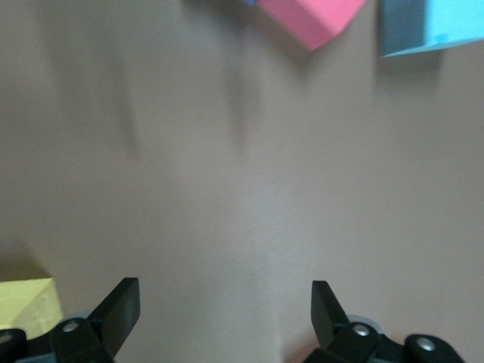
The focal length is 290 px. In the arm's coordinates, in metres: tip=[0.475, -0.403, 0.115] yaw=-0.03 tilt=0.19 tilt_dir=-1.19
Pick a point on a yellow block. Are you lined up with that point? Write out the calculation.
Yellow block: pixel (31, 308)
Spot straight below the gripper: (223, 216)
Offset right in the picture ≈ -0.172 m
Offset up in the picture ≈ -0.065 m
Picture right, in the arm's axes = (cos(yaw), sin(yaw)) = (cos(-0.03), sin(-0.03)) = (1.000, -0.030)
Picture up, in the arm's axes = (-sin(yaw), cos(yaw)) = (0.030, 1.000)
Move = offset right × picture right + offset up × picture up = -0.172 × (1.000, -0.030) + (-0.065) × (0.030, 1.000) = (-0.174, -0.060) m
Goal = tip + move = (0.475, -0.403) + (-0.174, -0.060) = (0.301, -0.463) m
Length of the move = √((-0.174)² + (-0.060)²) = 0.184 m
Lined up (within 0.02 m)? 0.184 ≥ 0.02, so no
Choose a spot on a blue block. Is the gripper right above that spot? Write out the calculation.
Blue block: pixel (416, 26)
Spot straight below the gripper: (223, 216)
Offset right in the picture ≈ 0.142 m
Offset up in the picture ≈ 0.154 m
Picture right, in the arm's axes = (cos(yaw), sin(yaw)) = (cos(-0.03), sin(-0.03)) = (1.000, -0.030)
Picture up, in the arm's axes = (-sin(yaw), cos(yaw)) = (0.030, 1.000)
Move = offset right × picture right + offset up × picture up = 0.142 × (1.000, -0.030) + 0.154 × (0.030, 1.000) = (0.147, 0.150) m
Goal = tip + move = (0.475, -0.403) + (0.147, 0.150) = (0.622, -0.253) m
Length of the move = √(0.147² + 0.150²) = 0.210 m
Lined up (within 0.02 m)? 0.210 ≥ 0.02, so no
